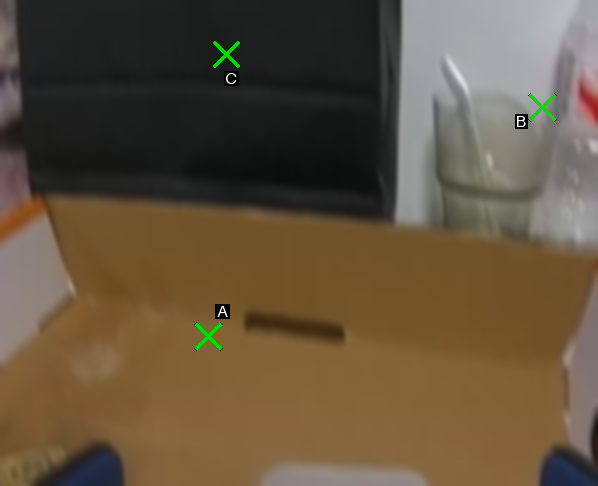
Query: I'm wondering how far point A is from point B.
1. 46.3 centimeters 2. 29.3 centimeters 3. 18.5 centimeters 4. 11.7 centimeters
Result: 2
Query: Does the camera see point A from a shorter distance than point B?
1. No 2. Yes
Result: 2
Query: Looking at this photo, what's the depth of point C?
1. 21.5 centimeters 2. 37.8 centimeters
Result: 2
